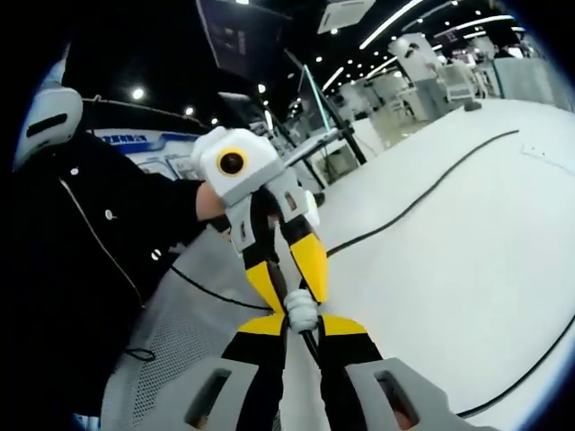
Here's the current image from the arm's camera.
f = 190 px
the point at (x=339, y=91) z-depth:
386 cm
Euclidean the point at (x=402, y=169)–the point at (x=339, y=91):
476 cm
greater camera distance (the point at (x=410, y=214), the point at (x=358, y=190)):
the point at (x=358, y=190)
distant one of the point at (x=404, y=115), the point at (x=443, y=167):
the point at (x=404, y=115)
3D distance between the point at (x=404, y=115) and the point at (x=410, y=214):
444 cm
the point at (x=402, y=169) observed depth:
40 cm
